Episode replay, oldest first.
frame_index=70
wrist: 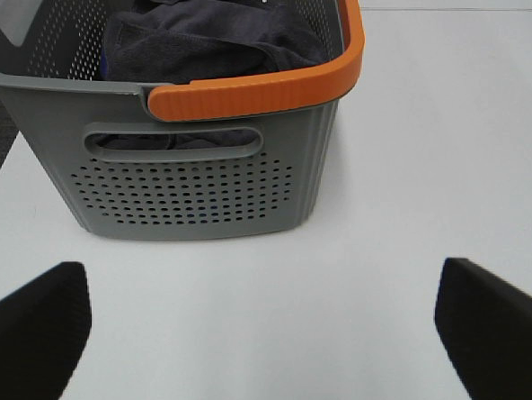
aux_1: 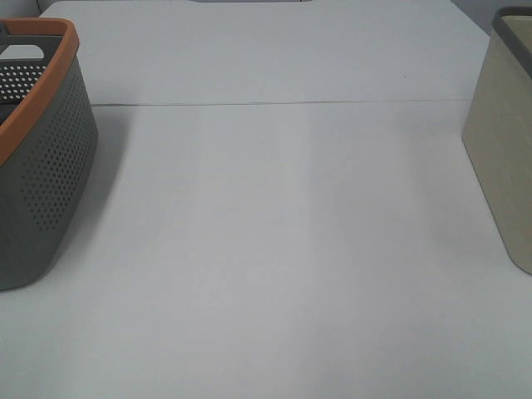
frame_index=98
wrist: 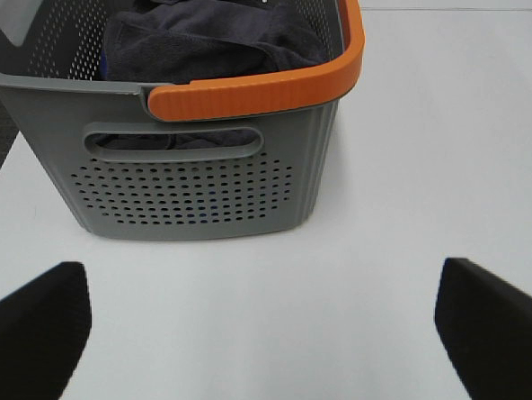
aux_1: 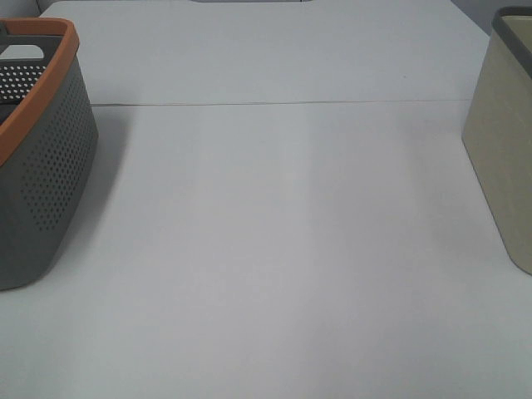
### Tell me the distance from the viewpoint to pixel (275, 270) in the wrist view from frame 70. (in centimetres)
39.8

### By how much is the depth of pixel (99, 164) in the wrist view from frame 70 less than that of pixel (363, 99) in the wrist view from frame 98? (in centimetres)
22.0

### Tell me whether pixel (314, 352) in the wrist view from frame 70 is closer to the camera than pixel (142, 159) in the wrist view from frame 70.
no

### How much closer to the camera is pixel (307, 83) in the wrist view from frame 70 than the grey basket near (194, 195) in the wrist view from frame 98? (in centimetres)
8.5

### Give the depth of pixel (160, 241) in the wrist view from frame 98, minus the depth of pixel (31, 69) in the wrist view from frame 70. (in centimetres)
5.7

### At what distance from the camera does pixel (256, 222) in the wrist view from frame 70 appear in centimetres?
39.4

